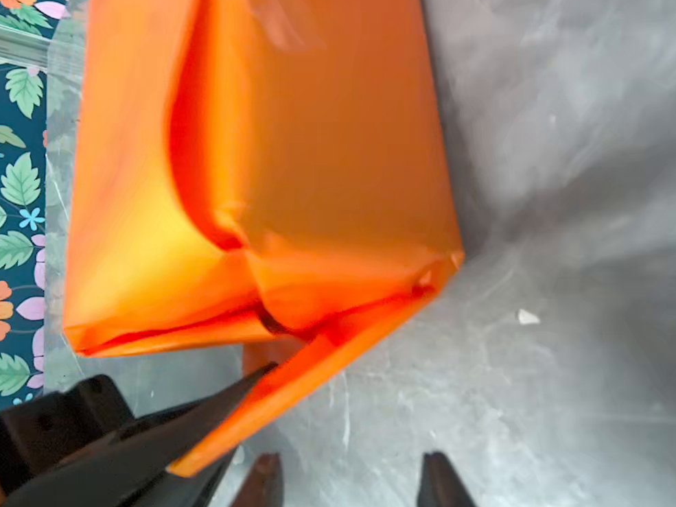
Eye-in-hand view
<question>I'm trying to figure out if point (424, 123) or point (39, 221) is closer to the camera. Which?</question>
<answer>point (424, 123)</answer>
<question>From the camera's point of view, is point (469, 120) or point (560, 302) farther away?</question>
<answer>point (469, 120)</answer>
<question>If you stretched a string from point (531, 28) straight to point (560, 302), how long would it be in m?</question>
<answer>0.07</answer>
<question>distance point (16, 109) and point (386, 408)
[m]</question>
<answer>0.81</answer>
